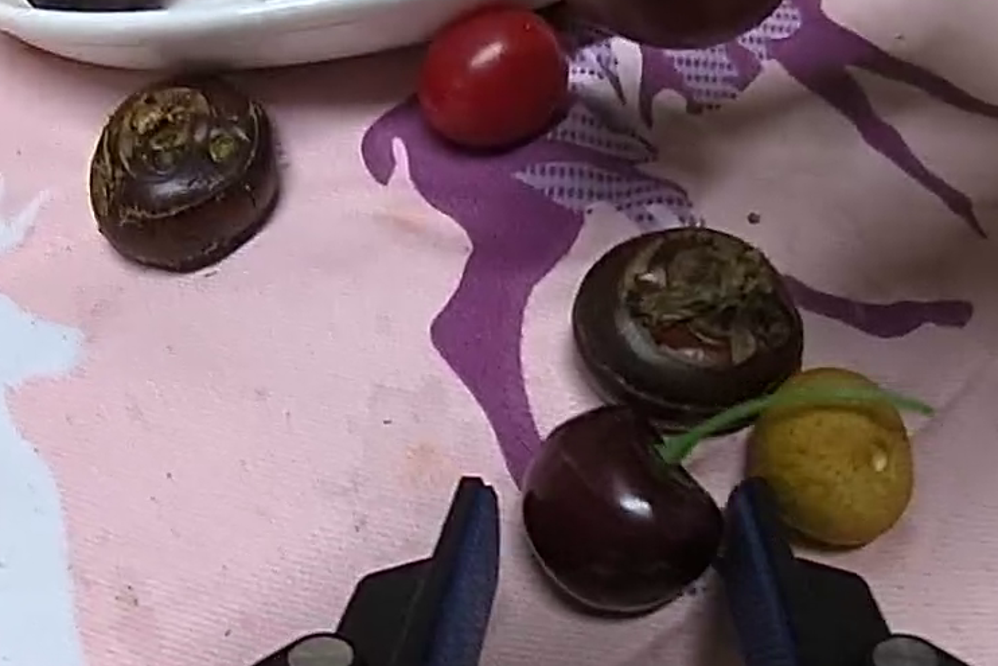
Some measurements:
If the dark cherry were slid to the red cherry tomato @ (495, 73), which way would it move in the image, down or up?
(1) down
(2) up
2
Does the red cherry tomato @ (495, 73) have a width smaller than 0.53 in?
(1) Yes
(2) No
2
Say whether the red cherry tomato @ (495, 73) appears up or down from the yellow-green fruit @ (827, 459) in the image.
(1) up
(2) down
1
Taking the dark cherry as the reference point, is the yellow-green fruit @ (827, 459) to the right or to the left in the picture?
(1) right
(2) left
1
